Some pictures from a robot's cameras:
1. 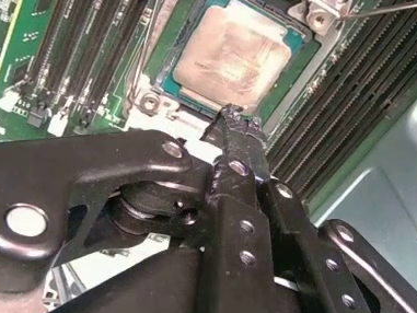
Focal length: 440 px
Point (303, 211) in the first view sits 12 cm from the camera.
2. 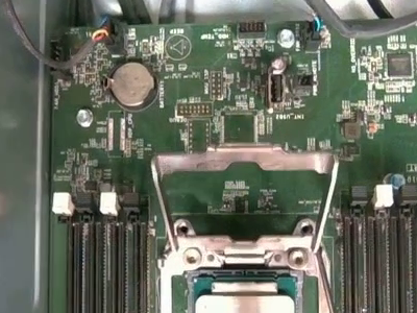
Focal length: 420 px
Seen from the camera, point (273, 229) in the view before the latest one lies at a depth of 11 cm.
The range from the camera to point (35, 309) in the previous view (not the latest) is 7 cm.
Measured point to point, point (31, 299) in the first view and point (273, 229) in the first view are 6 cm apart.
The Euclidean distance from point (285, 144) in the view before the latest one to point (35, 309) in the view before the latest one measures 17 cm.
